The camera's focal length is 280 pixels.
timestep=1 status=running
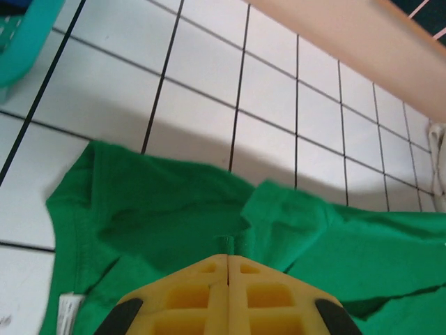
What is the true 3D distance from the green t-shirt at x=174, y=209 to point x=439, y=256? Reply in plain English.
Roughly 38.7 cm in a straight line.
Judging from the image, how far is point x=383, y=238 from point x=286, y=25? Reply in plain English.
approx 36.4 cm
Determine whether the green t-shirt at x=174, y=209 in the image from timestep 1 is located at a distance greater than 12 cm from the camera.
yes
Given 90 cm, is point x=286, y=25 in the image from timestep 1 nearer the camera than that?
yes
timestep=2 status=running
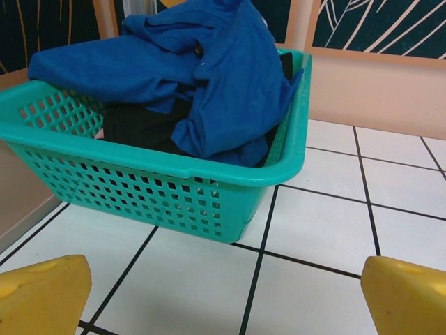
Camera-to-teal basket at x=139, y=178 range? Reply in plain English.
I'd say 19.9 cm.
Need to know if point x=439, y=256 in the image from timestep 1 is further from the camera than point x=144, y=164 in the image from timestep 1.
yes
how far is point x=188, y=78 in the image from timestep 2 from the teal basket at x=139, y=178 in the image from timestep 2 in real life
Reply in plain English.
Estimated: 14.1 cm.
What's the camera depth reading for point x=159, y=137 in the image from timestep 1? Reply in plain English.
I'd estimate 28.9 cm.
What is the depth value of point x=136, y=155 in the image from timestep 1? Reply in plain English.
Point x=136, y=155 in the image from timestep 1 sits about 26.2 cm away.
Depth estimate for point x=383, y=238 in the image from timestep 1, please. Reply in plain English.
Depth: 35.4 cm.
